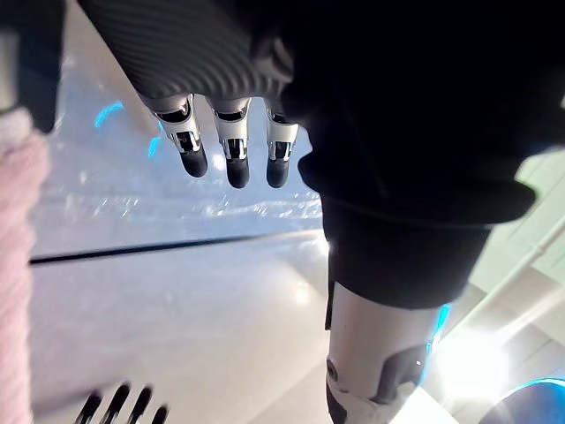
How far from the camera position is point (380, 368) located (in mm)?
77

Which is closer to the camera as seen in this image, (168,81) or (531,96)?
(531,96)

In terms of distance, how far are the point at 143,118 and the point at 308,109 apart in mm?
73

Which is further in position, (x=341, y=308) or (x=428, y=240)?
(x=341, y=308)

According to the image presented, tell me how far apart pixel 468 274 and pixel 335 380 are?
0.056 m

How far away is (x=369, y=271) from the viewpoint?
2.53 inches

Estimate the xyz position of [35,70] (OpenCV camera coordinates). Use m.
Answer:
(-0.066, -0.039, 0.068)

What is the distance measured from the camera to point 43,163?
0.086 metres

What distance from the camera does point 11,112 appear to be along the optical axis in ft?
0.223

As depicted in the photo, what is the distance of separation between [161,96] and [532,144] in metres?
0.088

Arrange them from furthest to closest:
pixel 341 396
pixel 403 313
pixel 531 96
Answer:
pixel 341 396
pixel 403 313
pixel 531 96

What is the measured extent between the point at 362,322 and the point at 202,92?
0.251 feet

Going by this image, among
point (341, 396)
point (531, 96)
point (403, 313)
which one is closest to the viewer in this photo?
point (531, 96)

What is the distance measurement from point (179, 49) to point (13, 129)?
0.055m

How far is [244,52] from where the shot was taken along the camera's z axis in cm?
6.2

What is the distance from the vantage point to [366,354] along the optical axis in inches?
2.98

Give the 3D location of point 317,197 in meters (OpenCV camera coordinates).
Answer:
(0.025, -0.021, 0.238)

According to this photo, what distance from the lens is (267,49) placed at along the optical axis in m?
0.059

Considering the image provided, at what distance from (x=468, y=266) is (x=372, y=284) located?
23 mm

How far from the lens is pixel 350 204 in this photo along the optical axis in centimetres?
5.8

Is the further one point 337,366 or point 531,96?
point 337,366

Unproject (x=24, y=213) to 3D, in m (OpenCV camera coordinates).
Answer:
(-0.088, -0.002, 0.089)

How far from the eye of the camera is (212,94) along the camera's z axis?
7.7 centimetres
